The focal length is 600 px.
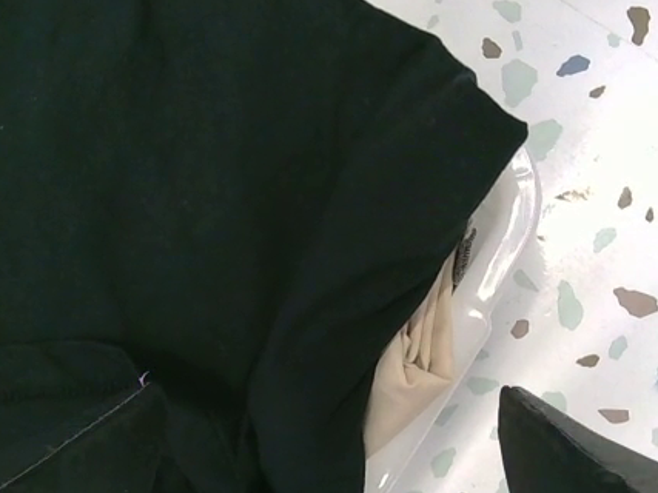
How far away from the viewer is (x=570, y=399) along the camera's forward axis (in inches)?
11.07

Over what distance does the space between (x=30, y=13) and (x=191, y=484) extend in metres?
0.18

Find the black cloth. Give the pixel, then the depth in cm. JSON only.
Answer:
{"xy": [90, 154], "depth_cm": 21.0}

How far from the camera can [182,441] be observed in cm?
21.6

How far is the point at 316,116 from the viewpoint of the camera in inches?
7.68

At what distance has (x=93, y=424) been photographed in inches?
4.30

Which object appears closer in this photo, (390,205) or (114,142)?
(390,205)

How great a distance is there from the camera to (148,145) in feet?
0.68

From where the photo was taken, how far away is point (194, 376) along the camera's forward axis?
22.0 cm

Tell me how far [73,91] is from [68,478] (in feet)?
0.49

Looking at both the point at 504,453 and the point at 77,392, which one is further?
the point at 77,392

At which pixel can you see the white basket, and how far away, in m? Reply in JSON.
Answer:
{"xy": [509, 231], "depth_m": 0.201}

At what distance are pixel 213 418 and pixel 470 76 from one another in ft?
0.47

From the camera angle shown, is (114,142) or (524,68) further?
(524,68)

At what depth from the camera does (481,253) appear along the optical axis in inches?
8.04

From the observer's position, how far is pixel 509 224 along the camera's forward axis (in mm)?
201

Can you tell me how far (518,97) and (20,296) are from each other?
0.24 meters

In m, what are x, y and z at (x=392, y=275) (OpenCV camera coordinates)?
(0.019, 0.009, 0.178)

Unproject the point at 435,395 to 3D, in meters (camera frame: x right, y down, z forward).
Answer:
(0.033, 0.046, 0.183)
